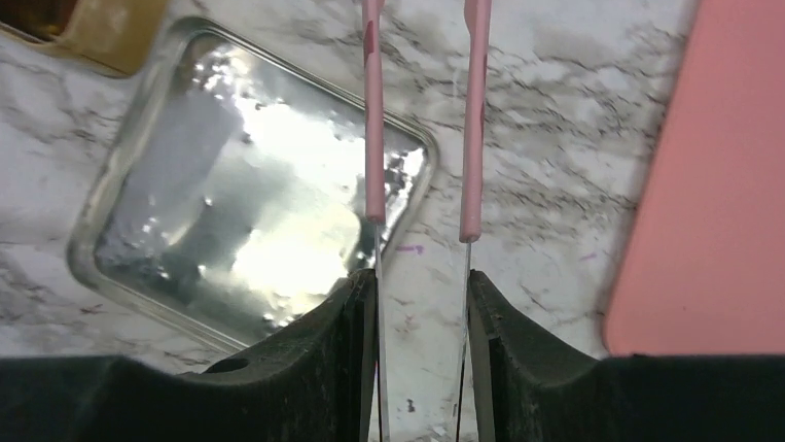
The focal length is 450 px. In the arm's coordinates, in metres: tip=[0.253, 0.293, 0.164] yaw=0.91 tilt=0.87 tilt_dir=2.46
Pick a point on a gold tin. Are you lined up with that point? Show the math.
Gold tin: pixel (104, 38)
Spot straight below the gripper: (429, 251)
Gap right in the picture ≈ -0.177 m
Gap up in the picture ≈ 0.122 m
Picture right, in the arm's axes = (cos(yaw), sin(yaw)) = (cos(0.91), sin(0.91)) = (0.614, 0.790)
Picture up, in the arm's axes = (-sin(yaw), cos(yaw)) = (-0.790, 0.614)
Move = gap right × picture right + gap up × picture up = -0.177 × (0.614, 0.790) + 0.122 × (-0.790, 0.614) = (-0.205, -0.065) m
Goal = tip + move = (0.253, 0.293) + (-0.205, -0.065) = (0.048, 0.228) m
Distance to move = √((-0.205)² + (-0.065)²) = 0.215 m
Lined up (within 0.02 m)? 0.215 ≥ 0.02, so no
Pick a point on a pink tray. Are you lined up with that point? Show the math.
Pink tray: pixel (746, 275)
Spot straight below the gripper: (429, 251)
Gap right in the picture ≈ 0.214 m
Gap up in the picture ≈ -0.020 m
Picture right, in the arm's axes = (cos(yaw), sin(yaw)) = (cos(0.91), sin(0.91)) = (0.614, 0.790)
Picture up, in the arm's axes = (-sin(yaw), cos(yaw)) = (-0.790, 0.614)
Move = gap right × picture right + gap up × picture up = 0.214 × (0.614, 0.790) + (-0.020) × (-0.790, 0.614) = (0.147, 0.157) m
Goal = tip + move = (0.253, 0.293) + (0.147, 0.157) = (0.400, 0.450) m
Distance to move = √(0.147² + 0.157²) = 0.215 m
Lined up (within 0.02 m)? 0.215 ≥ 0.02, so no
